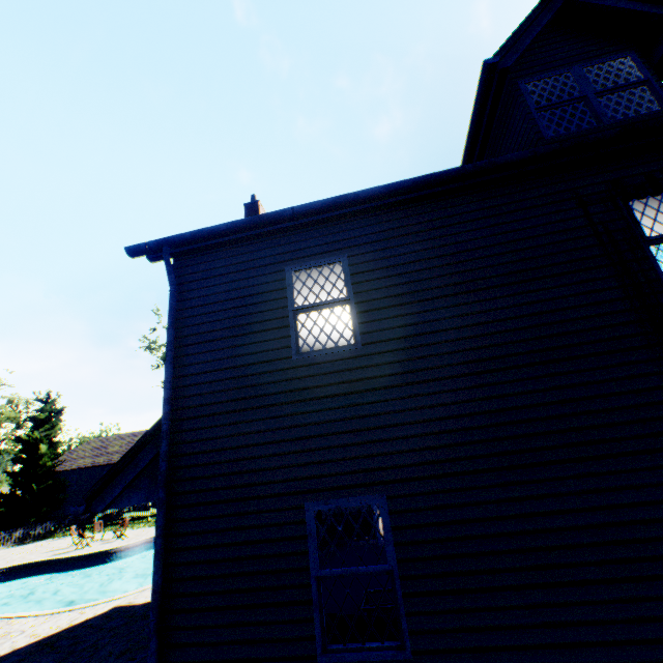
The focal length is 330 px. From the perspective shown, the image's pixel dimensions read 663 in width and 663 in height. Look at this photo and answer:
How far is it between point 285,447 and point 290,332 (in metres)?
1.66

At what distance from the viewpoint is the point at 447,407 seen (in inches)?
169

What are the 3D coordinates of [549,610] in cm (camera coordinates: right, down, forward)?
(227, 290, 345)

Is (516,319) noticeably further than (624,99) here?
No

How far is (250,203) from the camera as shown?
12.2 m

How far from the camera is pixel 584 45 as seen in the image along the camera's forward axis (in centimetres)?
609

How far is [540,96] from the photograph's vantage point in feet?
24.1

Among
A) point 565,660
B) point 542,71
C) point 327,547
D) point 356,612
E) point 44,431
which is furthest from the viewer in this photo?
point 44,431

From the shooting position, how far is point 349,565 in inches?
395

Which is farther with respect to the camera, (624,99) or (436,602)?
(624,99)

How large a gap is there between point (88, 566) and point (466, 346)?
22.7 metres

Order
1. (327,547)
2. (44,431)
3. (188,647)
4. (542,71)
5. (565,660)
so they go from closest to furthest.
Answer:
(565,660) < (188,647) < (542,71) < (327,547) < (44,431)

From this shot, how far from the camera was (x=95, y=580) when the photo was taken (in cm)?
1714

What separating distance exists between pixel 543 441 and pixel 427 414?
1.35 m

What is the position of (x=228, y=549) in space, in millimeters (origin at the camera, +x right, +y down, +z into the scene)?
(-1315, 2783, 4230)

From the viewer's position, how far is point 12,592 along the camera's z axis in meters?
16.4

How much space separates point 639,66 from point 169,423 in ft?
31.9

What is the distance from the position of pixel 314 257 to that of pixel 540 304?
132 inches

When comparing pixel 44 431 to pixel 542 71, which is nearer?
pixel 542 71

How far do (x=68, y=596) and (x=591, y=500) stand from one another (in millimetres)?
23534

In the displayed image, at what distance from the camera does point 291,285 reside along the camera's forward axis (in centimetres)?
534

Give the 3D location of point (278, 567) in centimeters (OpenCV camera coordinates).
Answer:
(-65, 289, 406)

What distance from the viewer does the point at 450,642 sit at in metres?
3.52
